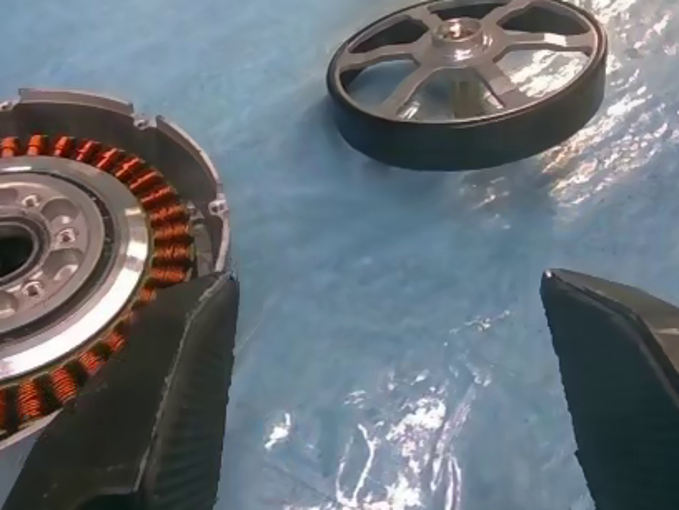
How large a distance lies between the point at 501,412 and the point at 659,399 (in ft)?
0.268

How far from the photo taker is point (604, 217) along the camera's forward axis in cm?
19.7

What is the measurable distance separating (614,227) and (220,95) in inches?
5.23

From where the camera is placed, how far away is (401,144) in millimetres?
176

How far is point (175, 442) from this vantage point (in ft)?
0.224

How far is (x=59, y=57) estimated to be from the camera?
0.232m

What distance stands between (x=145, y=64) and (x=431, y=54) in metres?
0.103

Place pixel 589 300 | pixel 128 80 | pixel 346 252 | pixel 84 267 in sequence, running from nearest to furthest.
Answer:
pixel 589 300, pixel 84 267, pixel 346 252, pixel 128 80

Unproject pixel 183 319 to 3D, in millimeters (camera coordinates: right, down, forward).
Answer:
(-19, 8, 80)

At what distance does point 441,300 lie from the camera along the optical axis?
171 mm

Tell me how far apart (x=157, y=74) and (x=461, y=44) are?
10.6 cm

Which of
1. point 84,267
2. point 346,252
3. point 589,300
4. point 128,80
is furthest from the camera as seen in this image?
point 128,80

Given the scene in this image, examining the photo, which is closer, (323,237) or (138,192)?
(138,192)

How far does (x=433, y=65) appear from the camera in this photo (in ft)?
0.632

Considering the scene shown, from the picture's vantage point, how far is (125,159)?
5.99 inches

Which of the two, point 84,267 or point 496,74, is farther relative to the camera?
point 496,74

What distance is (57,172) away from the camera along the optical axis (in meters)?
0.144

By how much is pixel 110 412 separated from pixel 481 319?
0.388 ft

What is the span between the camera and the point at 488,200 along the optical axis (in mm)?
198

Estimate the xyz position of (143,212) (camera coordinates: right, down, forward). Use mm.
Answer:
(-42, -9, 140)

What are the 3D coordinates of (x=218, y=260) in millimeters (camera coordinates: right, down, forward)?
(-23, 1, 124)

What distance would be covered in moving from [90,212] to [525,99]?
0.374 feet

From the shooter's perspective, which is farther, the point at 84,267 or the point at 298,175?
the point at 298,175
